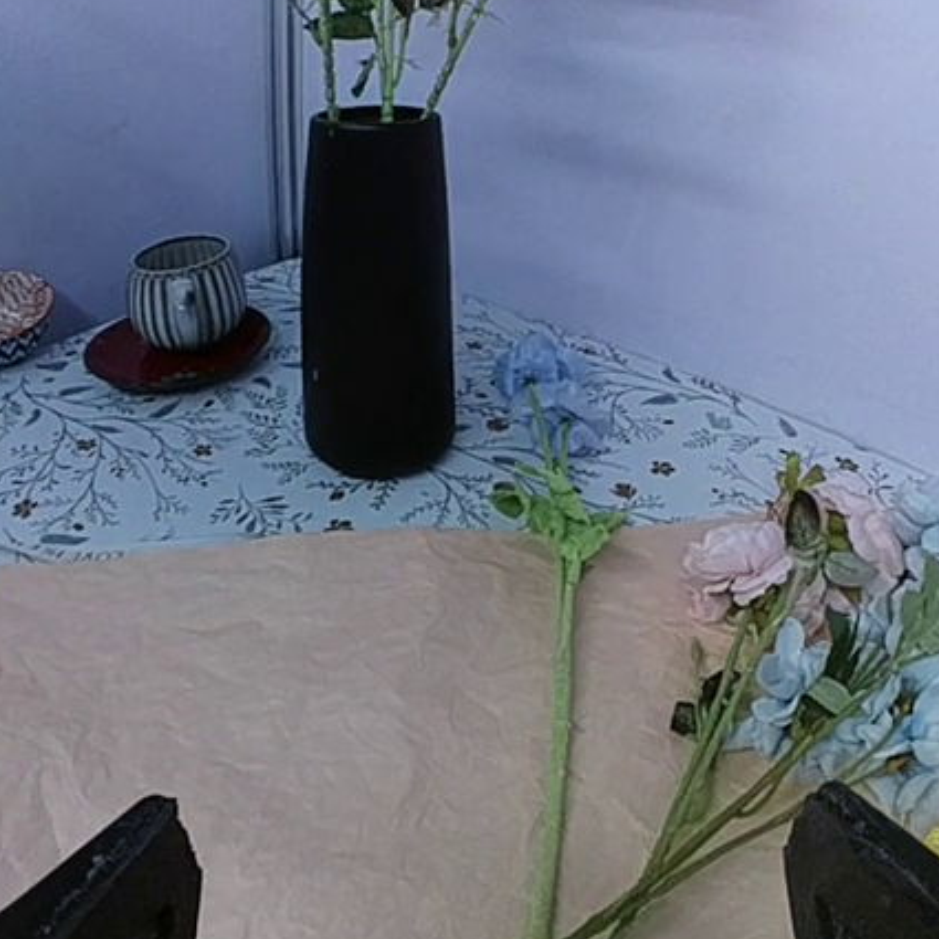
Is rightward gripper motion going to take it toward the pale blue bloom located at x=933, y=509? Yep.
Is the vase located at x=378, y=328 inside the sphere of radius 8 inches centered on the gripper fingertips? Nope.
To bring the vase over to the pale blue bloom, does the robot need to move it down or up in the image? Down.
After the gripper moves 14 inches in its pointing direction, are the fingertips beyond the point level with the pale blue bloom? Yep.
